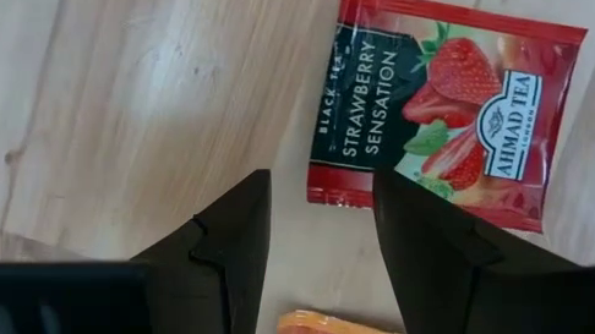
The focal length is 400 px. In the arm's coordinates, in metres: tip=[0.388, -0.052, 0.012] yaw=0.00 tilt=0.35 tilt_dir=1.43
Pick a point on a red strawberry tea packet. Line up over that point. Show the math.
Red strawberry tea packet: at (448, 78)
Spot straight below the gripper: (319, 180)
Gap right in the picture ≈ 0.039 m
Gap up in the picture ≈ 0.032 m
Picture right, in the arm's axes = (cos(yaw), sin(yaw)) = (cos(0.00), sin(0.00)) = (1.000, 0.000)
Picture up, in the arm's axes = (-sin(yaw), cos(yaw)) = (0.000, 1.000)
Move = gap right × picture right + gap up × picture up = 0.039 × (1.000, 0.000) + 0.032 × (0.000, 1.000) = (0.039, 0.032) m
Target = tip + move = (0.388, -0.052) + (0.039, 0.032) = (0.427, -0.020) m
Distance to move = √(0.039² + 0.032²) = 0.050 m
Lined up to begin with (within 0.02 m)? 0.050 ≥ 0.02, so no
